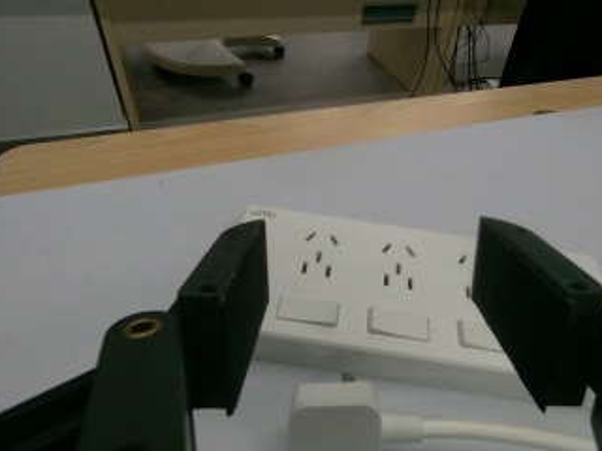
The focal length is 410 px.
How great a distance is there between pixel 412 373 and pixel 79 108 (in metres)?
1.362

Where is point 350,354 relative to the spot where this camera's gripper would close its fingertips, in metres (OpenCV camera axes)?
(0.006, 0.052, 0.076)

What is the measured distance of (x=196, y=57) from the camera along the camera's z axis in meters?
1.642

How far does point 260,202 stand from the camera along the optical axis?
0.291 m

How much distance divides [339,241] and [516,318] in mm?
152

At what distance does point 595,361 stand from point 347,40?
90.87 inches

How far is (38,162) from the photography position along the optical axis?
34.4cm

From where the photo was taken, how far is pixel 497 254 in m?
0.090

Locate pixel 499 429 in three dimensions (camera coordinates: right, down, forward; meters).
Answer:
(0.079, 0.082, 0.157)

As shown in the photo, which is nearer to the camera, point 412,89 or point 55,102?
point 55,102

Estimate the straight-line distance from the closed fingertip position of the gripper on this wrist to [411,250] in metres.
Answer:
0.126

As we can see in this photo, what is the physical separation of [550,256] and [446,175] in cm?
25.9

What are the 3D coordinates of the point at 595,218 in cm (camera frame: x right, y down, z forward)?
(22.5, -0.5, 29.5)

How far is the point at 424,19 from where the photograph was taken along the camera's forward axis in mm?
1406

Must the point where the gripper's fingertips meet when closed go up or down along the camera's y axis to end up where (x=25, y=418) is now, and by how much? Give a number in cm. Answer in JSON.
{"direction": "down", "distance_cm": 2.0}

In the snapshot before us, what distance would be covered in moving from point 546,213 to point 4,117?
56.03 inches

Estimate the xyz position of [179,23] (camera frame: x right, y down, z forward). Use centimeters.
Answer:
(-35.3, -59.2, 121.7)

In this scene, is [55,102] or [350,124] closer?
[350,124]

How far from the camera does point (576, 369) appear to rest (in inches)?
2.74

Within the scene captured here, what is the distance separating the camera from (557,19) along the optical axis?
118.2 cm

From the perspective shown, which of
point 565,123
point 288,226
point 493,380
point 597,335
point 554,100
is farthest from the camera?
point 554,100

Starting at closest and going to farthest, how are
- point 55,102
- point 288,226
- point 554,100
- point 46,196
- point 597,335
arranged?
point 597,335, point 288,226, point 46,196, point 554,100, point 55,102

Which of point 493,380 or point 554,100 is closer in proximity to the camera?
point 493,380

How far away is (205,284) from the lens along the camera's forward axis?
7.6 cm

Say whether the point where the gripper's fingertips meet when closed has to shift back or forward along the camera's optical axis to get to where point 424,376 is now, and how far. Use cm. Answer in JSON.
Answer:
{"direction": "forward", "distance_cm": 7.9}

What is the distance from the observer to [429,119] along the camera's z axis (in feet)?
1.404

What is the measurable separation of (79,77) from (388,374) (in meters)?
1.323
